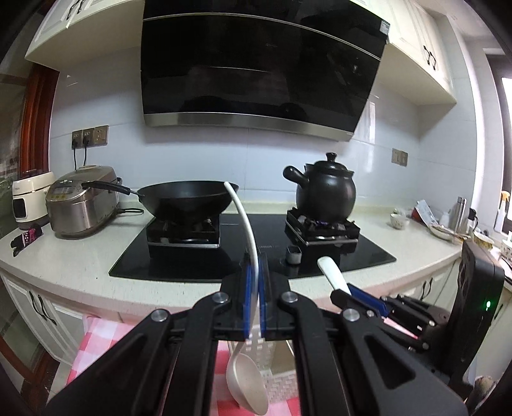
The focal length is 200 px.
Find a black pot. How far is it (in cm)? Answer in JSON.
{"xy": [326, 189], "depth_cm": 56.6}
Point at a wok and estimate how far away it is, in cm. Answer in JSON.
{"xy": [185, 203], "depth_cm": 45.6}
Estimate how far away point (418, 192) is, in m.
1.10
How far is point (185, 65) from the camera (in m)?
0.51
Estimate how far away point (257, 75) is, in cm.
57.7
